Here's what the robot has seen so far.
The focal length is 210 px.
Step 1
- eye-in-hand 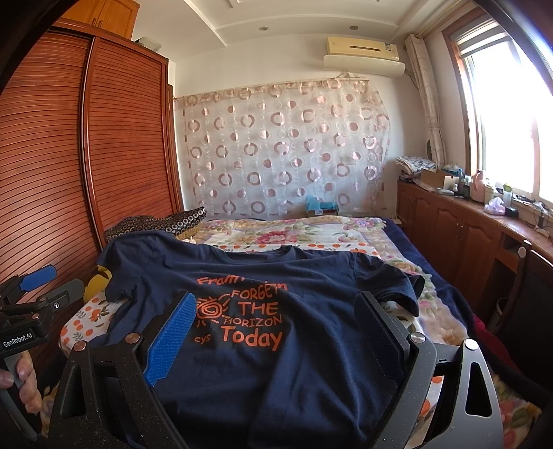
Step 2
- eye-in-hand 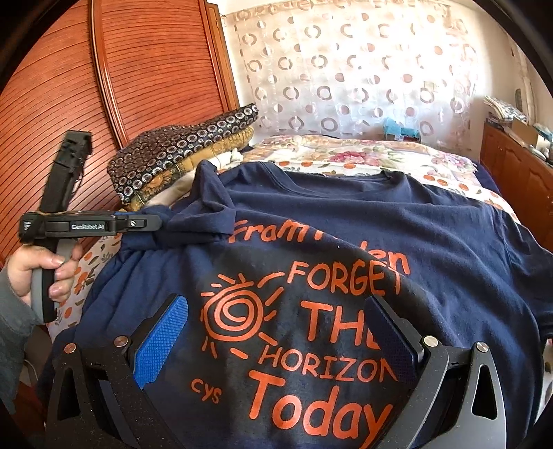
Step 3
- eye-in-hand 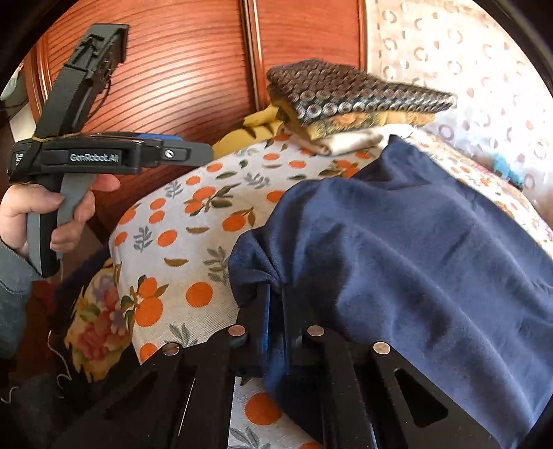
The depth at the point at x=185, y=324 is 0.14 m.
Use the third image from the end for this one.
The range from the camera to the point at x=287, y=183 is 2.21 m.
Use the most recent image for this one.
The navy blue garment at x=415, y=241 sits 0.14 m from the camera.
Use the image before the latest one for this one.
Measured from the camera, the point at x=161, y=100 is 0.80 m away.
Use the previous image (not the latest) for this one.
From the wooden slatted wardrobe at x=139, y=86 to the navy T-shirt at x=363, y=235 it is 1.08 m.
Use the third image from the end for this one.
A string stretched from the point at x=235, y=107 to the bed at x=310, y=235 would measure 1.66 m.
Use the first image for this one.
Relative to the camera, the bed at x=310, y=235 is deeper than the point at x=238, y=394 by 1.10 m.
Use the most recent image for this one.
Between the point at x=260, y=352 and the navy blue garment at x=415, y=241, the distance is 0.14 m.
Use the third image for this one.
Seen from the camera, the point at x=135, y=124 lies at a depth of 0.46 m.
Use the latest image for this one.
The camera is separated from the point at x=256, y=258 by 0.13 m.
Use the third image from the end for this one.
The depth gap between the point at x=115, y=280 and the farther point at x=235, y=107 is 1.57 m.
